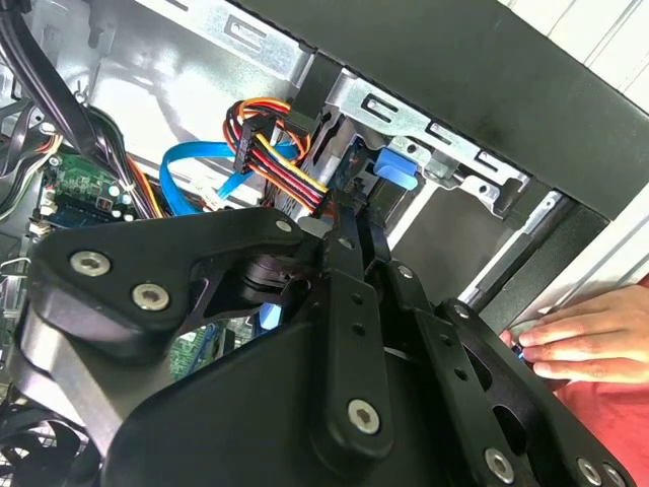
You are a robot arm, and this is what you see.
- Tell me if the surface at 72,63 is beyond 53 centimetres from the camera. Answer yes or no.
= No.
- Tell me if the surface at 93,416 is beyond 10 centimetres from the camera. Answer yes or no.
= No.
- Tell me if the surface at 517,75 is beyond 6 centimetres from the camera. Answer yes or no.
= Yes.
- Tell me if the surface at 585,149 is beyond 30 centimetres from the camera. Answer yes or no.
= No.
- Tell me if the surface at 264,395 is beyond 5 centimetres from the camera. Answer yes or no.
= Yes.
- Tell me if the surface at 208,354 is beyond 70 centimetres from the camera. Answer yes or no.
= No.
- If I'm looking through this camera, how far away is the surface at 79,402? (Unit: centimeters) Leave out the unit.
= 6.8
- Please estimate how far the surface at 79,402 lies from the surface at 585,149. (Unit: centimeters) Leave out the unit.
= 16.5
